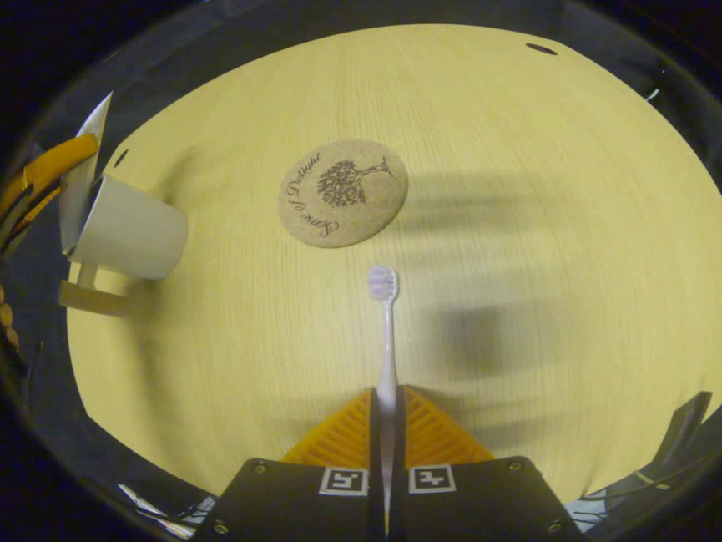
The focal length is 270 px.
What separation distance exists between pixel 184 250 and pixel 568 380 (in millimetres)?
328

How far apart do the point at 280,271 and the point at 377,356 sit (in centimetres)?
9.3

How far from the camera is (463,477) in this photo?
5.8cm

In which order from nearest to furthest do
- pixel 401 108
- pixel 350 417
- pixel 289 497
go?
pixel 289 497, pixel 350 417, pixel 401 108

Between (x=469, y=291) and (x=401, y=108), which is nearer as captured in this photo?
(x=469, y=291)

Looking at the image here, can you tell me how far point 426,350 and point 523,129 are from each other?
0.716 ft

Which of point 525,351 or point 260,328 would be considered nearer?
point 525,351

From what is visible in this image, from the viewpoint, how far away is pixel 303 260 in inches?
7.31

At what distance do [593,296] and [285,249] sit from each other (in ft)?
0.71

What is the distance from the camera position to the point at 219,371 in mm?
181

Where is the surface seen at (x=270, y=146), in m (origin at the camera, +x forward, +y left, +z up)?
(0.229, 0.087, 0.137)

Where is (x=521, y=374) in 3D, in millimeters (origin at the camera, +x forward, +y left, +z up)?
(134, -97, -68)

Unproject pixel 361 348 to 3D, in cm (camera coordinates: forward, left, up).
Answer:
(16.1, 0.0, -5.3)

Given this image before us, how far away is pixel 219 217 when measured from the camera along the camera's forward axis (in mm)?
218

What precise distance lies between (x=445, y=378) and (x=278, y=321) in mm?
116

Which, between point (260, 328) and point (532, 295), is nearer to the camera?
point (532, 295)

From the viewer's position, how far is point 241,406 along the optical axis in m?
0.17

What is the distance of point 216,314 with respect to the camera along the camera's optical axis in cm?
19.3

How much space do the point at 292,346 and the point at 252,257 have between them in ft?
0.27

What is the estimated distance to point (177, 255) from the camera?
0.22m

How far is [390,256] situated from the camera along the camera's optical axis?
172mm

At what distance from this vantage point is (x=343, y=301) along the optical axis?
0.564ft

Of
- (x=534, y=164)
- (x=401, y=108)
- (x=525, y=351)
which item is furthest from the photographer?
(x=401, y=108)
